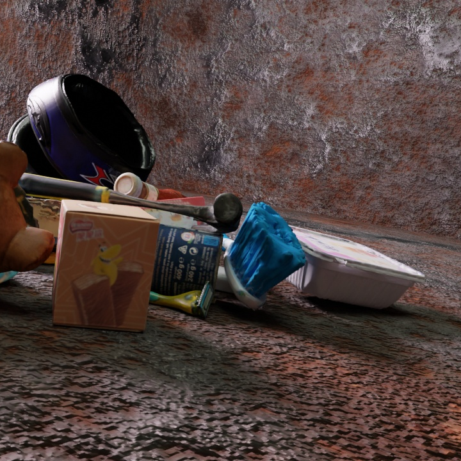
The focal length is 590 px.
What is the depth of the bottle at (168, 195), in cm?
78.5
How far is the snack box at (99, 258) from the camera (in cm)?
51.1
